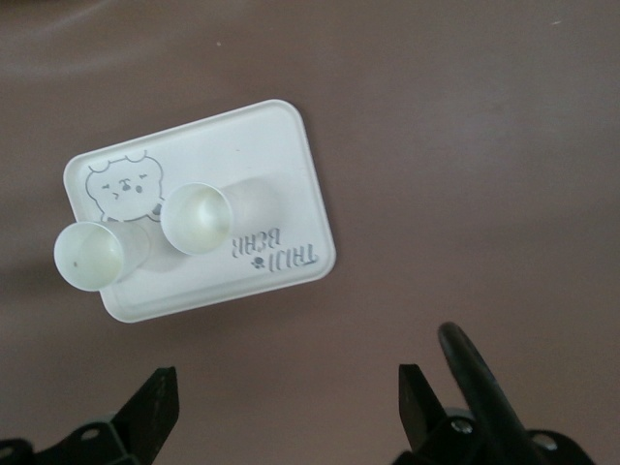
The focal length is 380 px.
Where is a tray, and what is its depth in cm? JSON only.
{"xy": [281, 155], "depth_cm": 45.4}
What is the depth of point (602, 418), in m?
0.47
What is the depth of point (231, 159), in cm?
45.8
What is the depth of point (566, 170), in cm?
43.6
